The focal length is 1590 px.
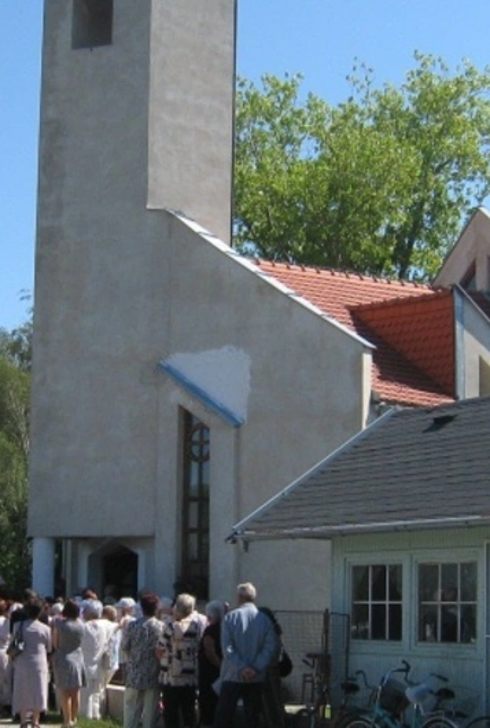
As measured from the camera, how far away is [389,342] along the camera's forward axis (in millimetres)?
29993

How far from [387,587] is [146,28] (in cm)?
1597

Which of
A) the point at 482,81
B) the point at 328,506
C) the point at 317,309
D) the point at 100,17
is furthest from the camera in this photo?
the point at 482,81

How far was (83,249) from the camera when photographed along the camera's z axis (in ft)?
101

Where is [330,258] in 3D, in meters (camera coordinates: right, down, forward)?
(2.96, -3.66, 55.45)

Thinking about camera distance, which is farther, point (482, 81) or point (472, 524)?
point (482, 81)

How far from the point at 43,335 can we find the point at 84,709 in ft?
37.2

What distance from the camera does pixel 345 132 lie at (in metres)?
56.2

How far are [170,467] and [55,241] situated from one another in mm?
5380

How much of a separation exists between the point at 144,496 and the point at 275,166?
28.6 m

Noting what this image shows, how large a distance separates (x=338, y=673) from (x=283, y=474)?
29.1 feet

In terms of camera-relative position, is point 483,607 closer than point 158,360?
Yes

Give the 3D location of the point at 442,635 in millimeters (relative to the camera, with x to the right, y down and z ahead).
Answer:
(2049, 2811, 16710)

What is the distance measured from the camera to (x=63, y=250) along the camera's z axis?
31131 mm

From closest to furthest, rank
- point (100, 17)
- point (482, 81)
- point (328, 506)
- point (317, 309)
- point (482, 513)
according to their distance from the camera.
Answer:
point (482, 513) → point (328, 506) → point (317, 309) → point (100, 17) → point (482, 81)

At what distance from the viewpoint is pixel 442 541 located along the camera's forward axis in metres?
16.6

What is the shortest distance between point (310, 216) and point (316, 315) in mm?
28403

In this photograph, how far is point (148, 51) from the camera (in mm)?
30242

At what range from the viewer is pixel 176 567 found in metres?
28.8

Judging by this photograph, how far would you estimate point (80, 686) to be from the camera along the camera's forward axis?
20.1m

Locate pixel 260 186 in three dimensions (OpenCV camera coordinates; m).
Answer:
(0.53, -6.19, 55.30)

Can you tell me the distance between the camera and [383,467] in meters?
18.2

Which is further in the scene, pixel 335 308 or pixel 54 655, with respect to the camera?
pixel 335 308
